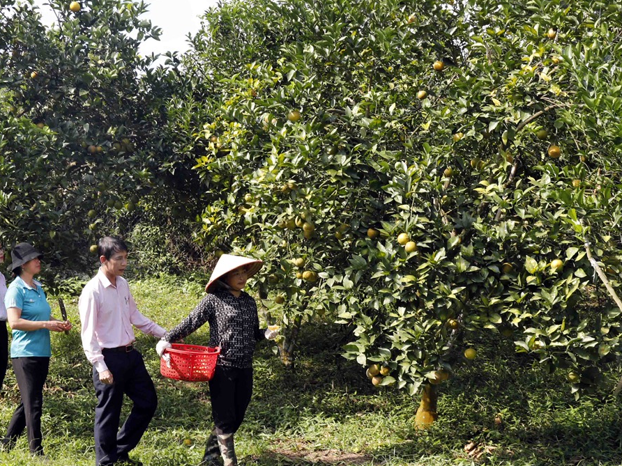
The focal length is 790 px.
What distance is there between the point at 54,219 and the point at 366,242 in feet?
9.37

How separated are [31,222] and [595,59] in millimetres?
4733

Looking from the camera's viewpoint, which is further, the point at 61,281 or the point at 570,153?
the point at 61,281

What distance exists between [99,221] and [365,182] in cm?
269

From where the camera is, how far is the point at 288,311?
20.9 feet

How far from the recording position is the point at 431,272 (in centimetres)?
540

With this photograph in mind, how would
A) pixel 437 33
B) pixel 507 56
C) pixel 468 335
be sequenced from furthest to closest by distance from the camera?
pixel 468 335, pixel 437 33, pixel 507 56

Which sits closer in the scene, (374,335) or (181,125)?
(374,335)

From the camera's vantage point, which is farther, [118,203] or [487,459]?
[118,203]

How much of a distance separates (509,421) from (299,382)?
204 cm

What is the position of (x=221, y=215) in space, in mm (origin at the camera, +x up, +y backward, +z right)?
(156, -7051, -793)

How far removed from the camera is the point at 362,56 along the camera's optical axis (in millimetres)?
6250

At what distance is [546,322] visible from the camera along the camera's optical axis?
17.4 feet

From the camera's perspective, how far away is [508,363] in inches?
292

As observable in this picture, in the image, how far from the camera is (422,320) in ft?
17.8

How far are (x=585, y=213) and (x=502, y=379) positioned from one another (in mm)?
3109

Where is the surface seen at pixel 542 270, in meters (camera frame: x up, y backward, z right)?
(-0.25, -5.24, 1.57)

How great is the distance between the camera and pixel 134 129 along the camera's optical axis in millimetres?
7847

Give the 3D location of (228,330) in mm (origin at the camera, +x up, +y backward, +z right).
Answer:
(-639, -5212, -539)

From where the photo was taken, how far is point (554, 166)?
451 cm

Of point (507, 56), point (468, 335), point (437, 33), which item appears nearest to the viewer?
point (507, 56)

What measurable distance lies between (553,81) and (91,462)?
13.3 feet

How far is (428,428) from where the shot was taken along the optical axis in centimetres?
610
